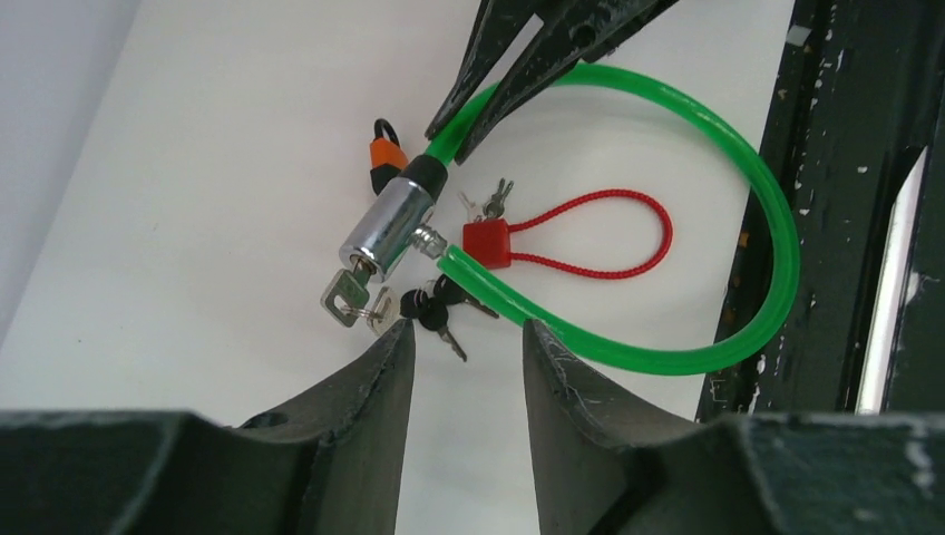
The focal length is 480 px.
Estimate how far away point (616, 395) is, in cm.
8.7
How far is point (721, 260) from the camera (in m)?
0.295
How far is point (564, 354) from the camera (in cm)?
10.9
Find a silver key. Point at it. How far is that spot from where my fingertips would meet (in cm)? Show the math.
Where the fingertips would meet: at (468, 325), depth: about 14.9 cm
Silver key: at (494, 208), depth: about 35.4 cm
Forward = object depth - fingertip depth = 35.4 - 14.9 = 20.5 cm
Right of the fingertips: about 1.6 cm
Down from the fingertips: about -6.2 cm
Total distance = sqrt(forward^2 + right^2 + down^2) = sqrt(20.5^2 + 1.6^2 + (-6.2)^2) = 21.5 cm
